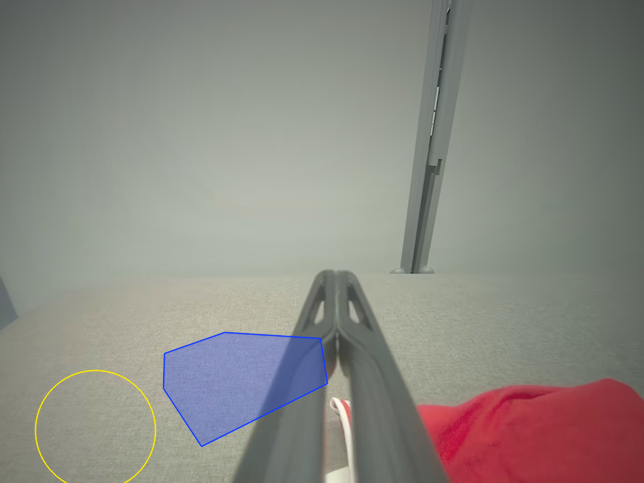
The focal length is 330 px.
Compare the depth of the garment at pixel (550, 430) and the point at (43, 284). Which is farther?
the point at (43, 284)

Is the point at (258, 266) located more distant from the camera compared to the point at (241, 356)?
yep

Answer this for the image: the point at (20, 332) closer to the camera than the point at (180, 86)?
yep

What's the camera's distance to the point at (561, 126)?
approx. 683mm

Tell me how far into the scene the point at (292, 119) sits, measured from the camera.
approx. 671mm

